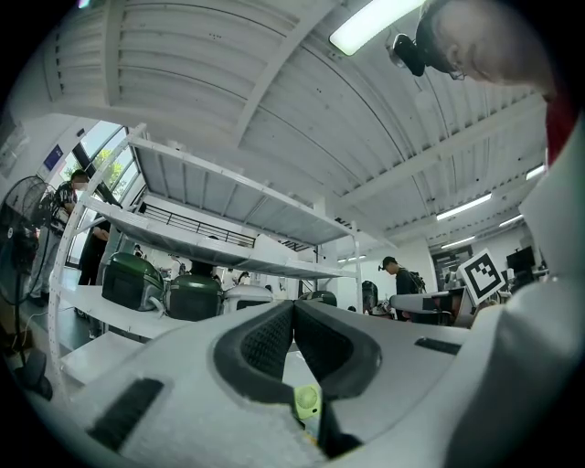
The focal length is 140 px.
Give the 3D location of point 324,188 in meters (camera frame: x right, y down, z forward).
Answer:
(0.545, -0.748, 2.229)

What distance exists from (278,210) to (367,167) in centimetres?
159.5

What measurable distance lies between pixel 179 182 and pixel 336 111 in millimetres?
1617

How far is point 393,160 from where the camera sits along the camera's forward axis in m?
1.559

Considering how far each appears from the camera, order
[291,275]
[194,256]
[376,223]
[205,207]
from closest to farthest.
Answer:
[194,256]
[205,207]
[291,275]
[376,223]

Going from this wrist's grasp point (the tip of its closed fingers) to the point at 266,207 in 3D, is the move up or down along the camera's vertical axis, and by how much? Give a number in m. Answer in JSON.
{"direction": "up", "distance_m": 0.258}

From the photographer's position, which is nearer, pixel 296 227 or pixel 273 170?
pixel 296 227

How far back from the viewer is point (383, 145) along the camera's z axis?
4.591 feet

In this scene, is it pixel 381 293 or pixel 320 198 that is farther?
pixel 381 293

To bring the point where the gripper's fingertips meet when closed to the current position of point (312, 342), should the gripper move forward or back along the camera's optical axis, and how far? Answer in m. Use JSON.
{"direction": "back", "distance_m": 0.029}

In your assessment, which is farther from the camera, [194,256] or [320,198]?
[320,198]

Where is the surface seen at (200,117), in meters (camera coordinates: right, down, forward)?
(-1.093, -1.379, 1.166)

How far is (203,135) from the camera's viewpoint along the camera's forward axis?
4.057 feet

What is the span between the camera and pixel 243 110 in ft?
3.311

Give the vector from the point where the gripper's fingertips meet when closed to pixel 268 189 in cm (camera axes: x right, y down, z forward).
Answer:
(-16.6, -33.6, 75.6)

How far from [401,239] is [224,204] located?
16.685 ft

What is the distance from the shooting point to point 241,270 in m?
1.217

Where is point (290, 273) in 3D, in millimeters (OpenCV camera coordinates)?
(-23, 408, 1344)

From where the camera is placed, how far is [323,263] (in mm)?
1664

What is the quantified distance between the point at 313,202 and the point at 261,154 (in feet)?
3.563

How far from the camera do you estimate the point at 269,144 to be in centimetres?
159.0

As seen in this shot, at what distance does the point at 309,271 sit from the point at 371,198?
223.1 centimetres

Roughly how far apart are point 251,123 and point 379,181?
6.404ft

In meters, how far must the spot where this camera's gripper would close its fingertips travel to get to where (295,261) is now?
0.722

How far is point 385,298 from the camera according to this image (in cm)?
378.4

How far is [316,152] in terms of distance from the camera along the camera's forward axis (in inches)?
65.24

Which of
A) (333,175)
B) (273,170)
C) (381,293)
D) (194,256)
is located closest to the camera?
(194,256)
